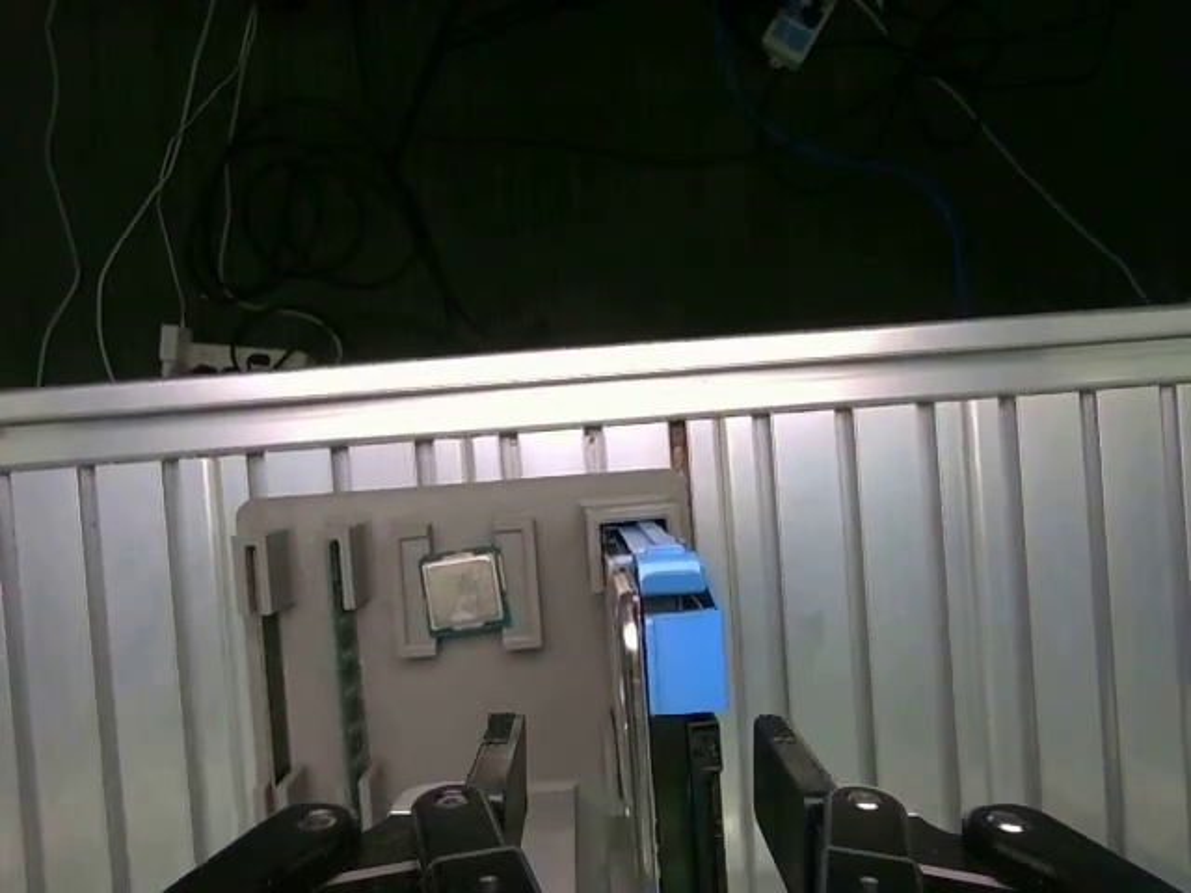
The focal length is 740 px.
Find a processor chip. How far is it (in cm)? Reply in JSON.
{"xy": [460, 581], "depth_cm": 32.7}
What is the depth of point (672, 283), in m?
1.182
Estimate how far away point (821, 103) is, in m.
1.180
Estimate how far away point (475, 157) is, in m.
1.170
